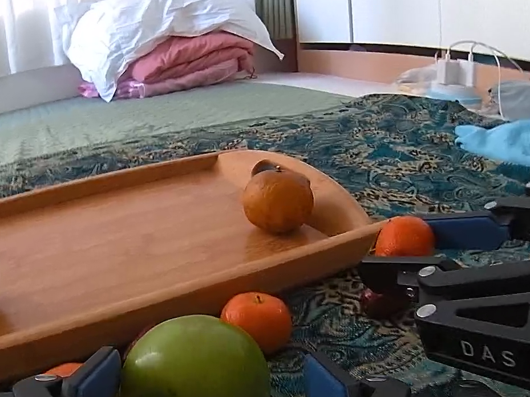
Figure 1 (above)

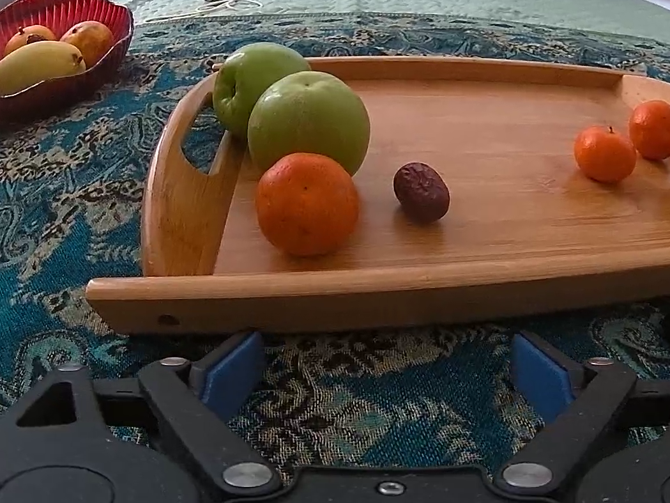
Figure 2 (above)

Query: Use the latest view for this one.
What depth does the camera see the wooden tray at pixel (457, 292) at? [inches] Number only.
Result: 6.4
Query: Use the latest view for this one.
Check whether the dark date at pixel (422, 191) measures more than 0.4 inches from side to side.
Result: yes
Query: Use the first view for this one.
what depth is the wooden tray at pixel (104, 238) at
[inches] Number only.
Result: 13.0
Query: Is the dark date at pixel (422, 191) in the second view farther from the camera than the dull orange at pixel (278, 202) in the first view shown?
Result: no
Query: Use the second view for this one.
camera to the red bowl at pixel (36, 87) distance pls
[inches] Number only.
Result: 12.2
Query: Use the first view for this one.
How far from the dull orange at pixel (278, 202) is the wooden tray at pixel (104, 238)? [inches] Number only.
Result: 5.4
